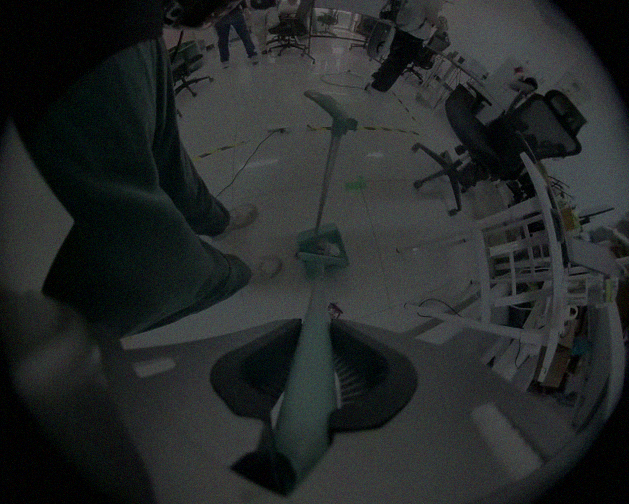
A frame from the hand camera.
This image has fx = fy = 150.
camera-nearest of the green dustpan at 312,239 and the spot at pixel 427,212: The green dustpan at 312,239.
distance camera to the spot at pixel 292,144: 94.1 centimetres.
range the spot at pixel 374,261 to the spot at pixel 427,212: 59.6 centimetres.
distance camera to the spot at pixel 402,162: 99.6 centimetres.
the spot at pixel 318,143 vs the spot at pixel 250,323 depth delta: 23.0 centimetres.
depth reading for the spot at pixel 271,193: 86.2 centimetres.
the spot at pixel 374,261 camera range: 83.8 centimetres.
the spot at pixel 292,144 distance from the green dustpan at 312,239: 74.9 centimetres.
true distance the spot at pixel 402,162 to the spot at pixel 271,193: 103.4 centimetres.
